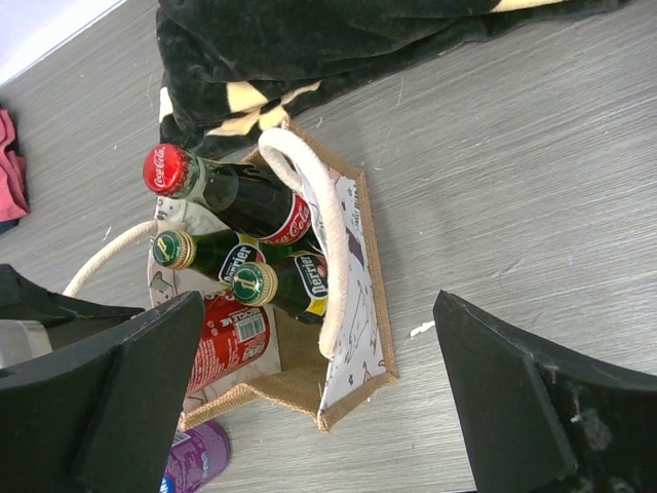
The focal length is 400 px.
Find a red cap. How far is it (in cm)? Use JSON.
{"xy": [167, 161], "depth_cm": 20.5}
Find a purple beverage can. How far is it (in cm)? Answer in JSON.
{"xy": [199, 454], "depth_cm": 41.6}
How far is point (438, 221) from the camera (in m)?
0.391
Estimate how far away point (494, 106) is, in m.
0.378
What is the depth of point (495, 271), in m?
0.368
